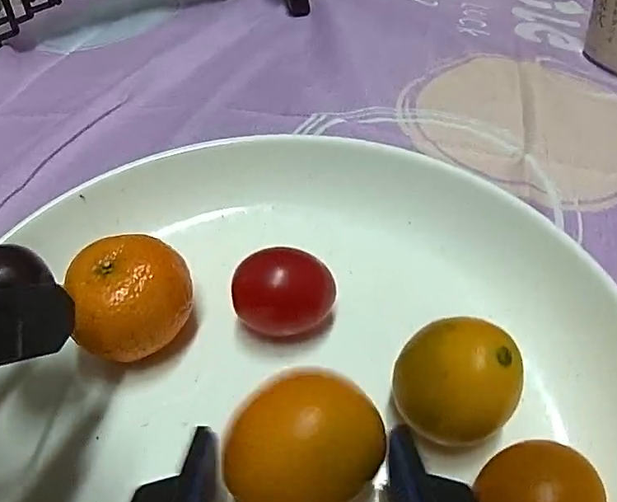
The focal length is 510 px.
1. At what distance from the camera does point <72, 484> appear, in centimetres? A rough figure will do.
14cm.
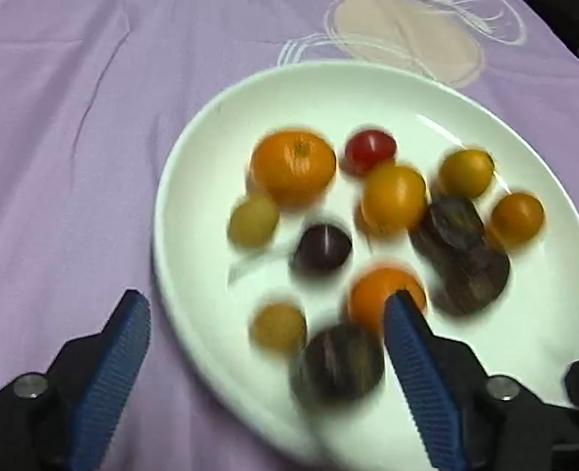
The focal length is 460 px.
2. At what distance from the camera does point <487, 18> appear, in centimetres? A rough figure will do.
45cm.
